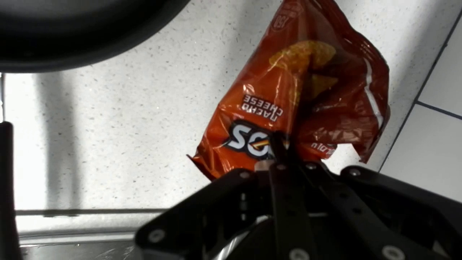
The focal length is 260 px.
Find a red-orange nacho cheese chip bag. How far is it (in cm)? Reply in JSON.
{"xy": [308, 91], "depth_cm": 15.2}
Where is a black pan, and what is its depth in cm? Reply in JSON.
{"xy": [61, 34], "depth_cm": 19.9}
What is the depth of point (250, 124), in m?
0.157
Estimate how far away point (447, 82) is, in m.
0.360
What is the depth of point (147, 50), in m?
0.240
